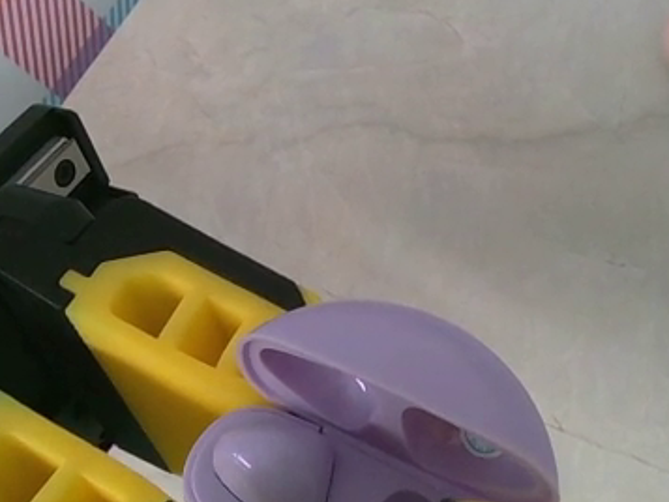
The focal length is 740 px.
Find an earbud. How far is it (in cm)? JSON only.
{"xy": [272, 467], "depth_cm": 9.8}
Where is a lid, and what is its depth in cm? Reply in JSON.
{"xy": [385, 373], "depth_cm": 9.3}
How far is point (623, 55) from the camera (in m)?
0.380
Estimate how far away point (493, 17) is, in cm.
43.8
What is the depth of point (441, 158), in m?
0.415
